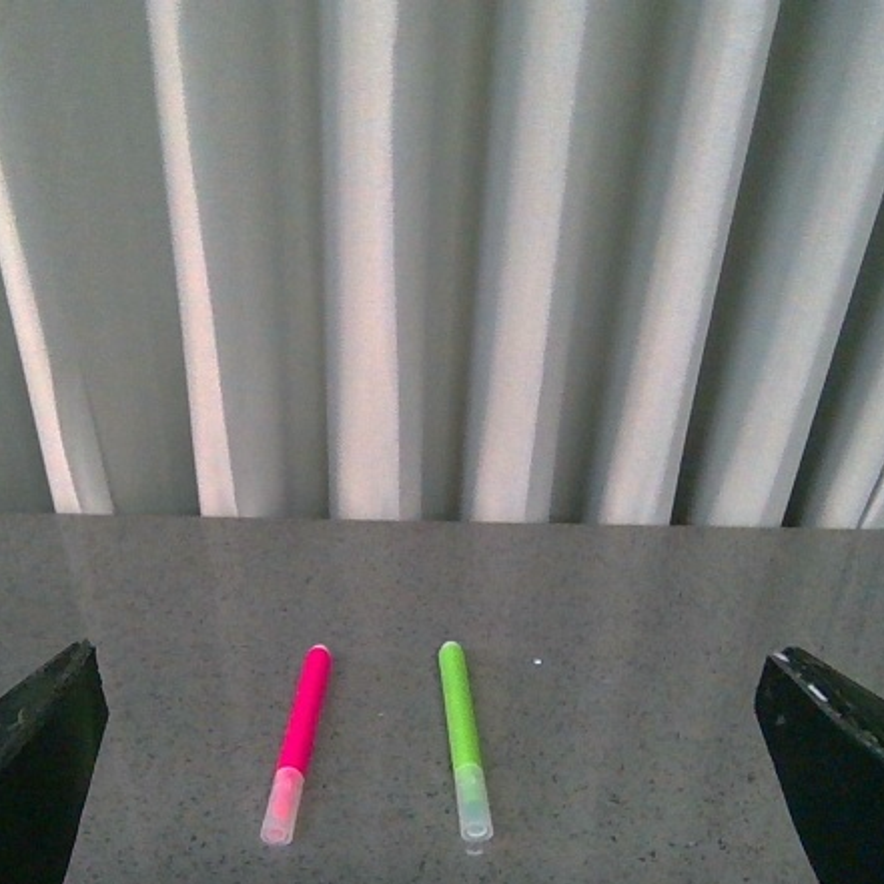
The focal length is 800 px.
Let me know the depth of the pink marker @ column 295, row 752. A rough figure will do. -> 424 millimeters
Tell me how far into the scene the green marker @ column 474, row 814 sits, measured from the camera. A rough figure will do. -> 393 millimeters
